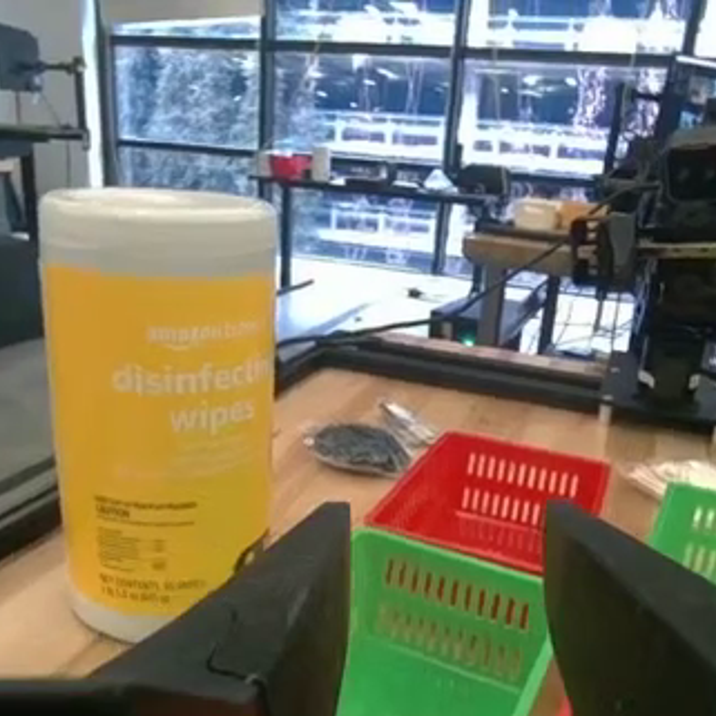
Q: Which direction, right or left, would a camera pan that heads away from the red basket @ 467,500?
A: Left.
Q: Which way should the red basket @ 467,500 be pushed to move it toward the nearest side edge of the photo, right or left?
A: Right.
